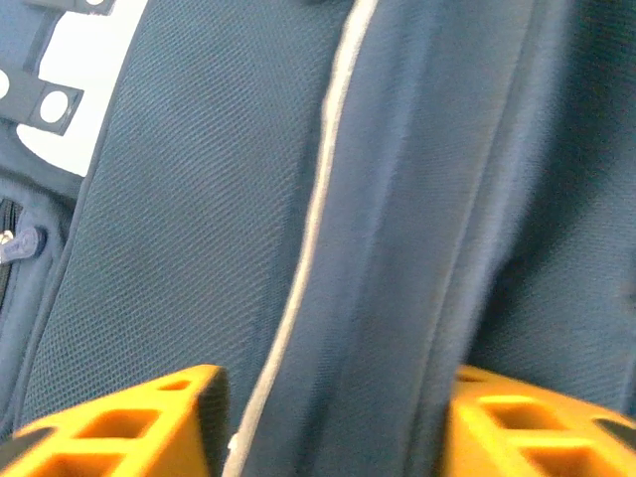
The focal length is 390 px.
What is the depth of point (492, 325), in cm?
9.3
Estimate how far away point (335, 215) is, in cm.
9.9
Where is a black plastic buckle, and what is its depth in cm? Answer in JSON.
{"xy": [23, 96], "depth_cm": 18.1}
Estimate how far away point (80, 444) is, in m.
0.059
